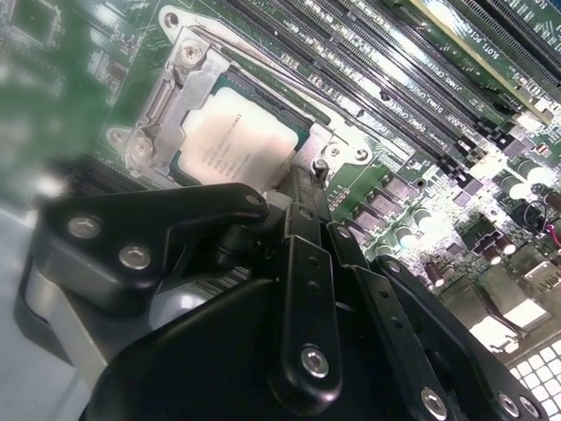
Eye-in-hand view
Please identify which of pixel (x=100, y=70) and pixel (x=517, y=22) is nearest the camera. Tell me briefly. pixel (x=517, y=22)
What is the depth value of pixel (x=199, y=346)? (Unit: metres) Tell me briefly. Approximately 0.064m.
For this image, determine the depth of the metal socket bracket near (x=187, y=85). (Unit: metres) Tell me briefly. 0.139m or so.
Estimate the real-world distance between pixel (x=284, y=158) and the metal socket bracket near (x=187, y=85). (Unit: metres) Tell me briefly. approx 0.050m
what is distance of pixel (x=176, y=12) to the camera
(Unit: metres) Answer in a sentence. It's about 0.132m away.
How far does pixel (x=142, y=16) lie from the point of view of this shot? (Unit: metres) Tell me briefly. About 0.134m.
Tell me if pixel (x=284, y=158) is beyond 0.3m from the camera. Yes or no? no
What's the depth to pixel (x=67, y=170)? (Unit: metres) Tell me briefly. Approximately 0.149m.
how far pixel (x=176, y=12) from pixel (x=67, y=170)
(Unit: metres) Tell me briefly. Looks like 0.080m.
